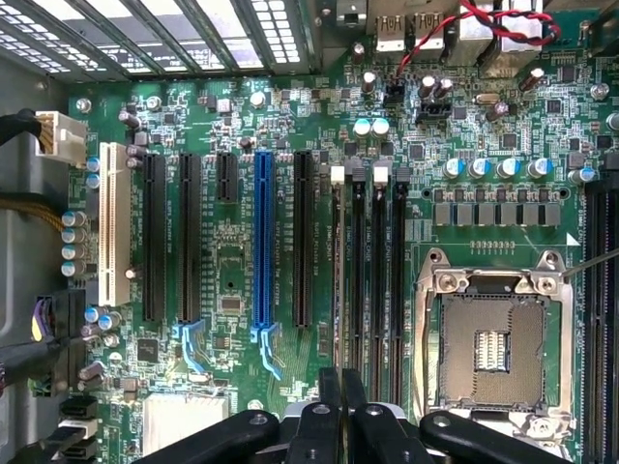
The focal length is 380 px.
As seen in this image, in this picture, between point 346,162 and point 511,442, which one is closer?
point 511,442

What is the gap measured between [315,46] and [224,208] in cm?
9.3

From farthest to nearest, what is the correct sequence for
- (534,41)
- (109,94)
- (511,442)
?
(109,94), (534,41), (511,442)

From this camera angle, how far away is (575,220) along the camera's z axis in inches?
7.37

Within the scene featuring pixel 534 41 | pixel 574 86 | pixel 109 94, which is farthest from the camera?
pixel 109 94

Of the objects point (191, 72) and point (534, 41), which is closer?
point (534, 41)

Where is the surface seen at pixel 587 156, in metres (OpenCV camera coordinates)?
(0.138, -0.040, 0.186)

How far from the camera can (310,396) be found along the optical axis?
20.2cm

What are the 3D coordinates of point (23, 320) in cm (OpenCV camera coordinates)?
(-14.7, 4.3, 19.5)

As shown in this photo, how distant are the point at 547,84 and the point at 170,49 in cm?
18.6

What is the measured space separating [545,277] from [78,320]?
24.4 cm

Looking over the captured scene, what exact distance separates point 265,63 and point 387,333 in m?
0.151

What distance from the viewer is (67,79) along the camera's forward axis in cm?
21.0

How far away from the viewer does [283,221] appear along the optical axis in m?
0.203

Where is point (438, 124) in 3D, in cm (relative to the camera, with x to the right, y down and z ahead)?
(6.7, -5.8, 19.4)

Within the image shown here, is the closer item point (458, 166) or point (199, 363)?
point (458, 166)

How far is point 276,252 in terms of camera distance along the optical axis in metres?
0.204

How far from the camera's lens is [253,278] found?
7.82 inches

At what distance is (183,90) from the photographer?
8.21 inches

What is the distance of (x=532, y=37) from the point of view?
16.1 cm

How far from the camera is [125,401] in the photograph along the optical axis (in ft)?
0.698

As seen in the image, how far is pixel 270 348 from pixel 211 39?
0.149 meters

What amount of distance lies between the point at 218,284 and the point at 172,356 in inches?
1.89
